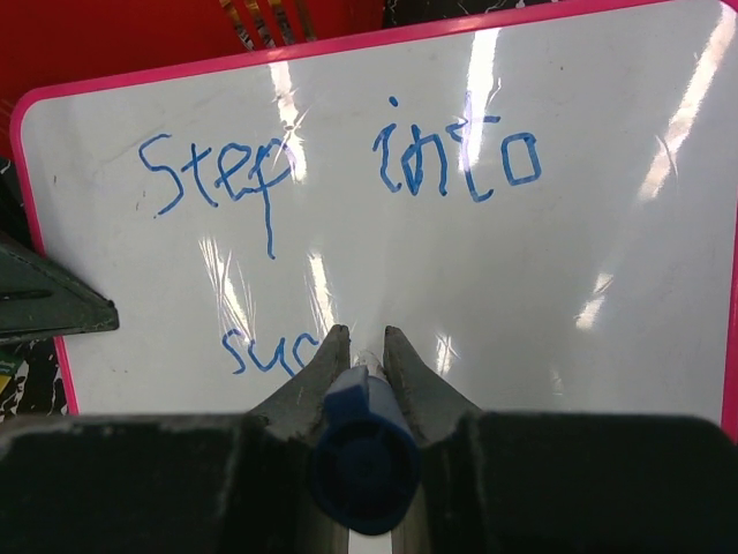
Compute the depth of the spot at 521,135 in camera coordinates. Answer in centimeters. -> I'd say 18.4 cm.
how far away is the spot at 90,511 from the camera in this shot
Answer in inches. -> About 1.2 in from the camera.
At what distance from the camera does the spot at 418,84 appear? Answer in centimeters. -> That's 19.0 cm.
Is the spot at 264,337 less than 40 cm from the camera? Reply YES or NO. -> YES
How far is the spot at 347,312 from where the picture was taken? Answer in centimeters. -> Close to 21.7 cm.
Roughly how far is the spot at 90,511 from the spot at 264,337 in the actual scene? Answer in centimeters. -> Close to 20.4 cm.
